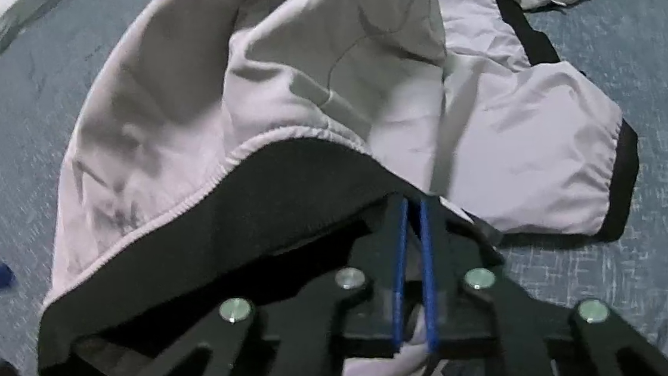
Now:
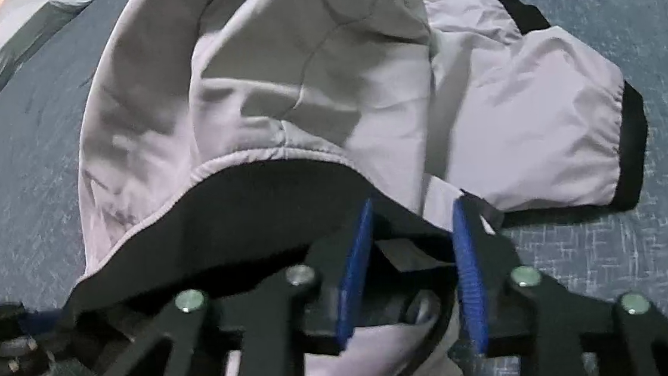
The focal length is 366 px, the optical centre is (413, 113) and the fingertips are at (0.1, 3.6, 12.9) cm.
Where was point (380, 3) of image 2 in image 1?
[409, 21]
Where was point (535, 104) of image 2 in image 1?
[538, 135]
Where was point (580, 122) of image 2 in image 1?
[578, 157]
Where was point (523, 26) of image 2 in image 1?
[532, 55]
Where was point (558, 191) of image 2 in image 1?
[551, 219]
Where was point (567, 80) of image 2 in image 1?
[570, 116]
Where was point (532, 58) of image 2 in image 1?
[539, 90]
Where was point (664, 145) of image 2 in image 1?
[653, 182]
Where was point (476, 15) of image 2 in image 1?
[488, 39]
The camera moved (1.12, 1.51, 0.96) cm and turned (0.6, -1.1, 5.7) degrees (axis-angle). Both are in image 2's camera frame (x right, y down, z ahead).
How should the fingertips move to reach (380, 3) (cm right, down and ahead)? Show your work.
Same point in image 1: (409, 21)
Lens distortion: too large to triangulate
Depth ≈ 20.6 cm
Right of the camera ≈ -2.0 cm
Down from the camera ≈ -6.4 cm
Offset = (right, down, depth) − fingertips = (-2.0, -6.4, 20.6) − (0.1, 3.6, 12.9) = (-2.1, -10.0, 7.7) cm
Would closing now pinch that exact spot? no
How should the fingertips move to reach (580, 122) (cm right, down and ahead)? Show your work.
Same point in image 1: (578, 157)
Lens distortion: too large to triangulate
Depth ≈ 21.2 cm
Right of the camera ≈ 10.4 cm
Down from the camera ≈ 0.6 cm
Offset = (right, down, depth) − fingertips = (10.4, 0.6, 21.2) − (0.1, 3.6, 12.9) = (10.3, -3.0, 8.3) cm
Would closing now pinch that exact spot? no
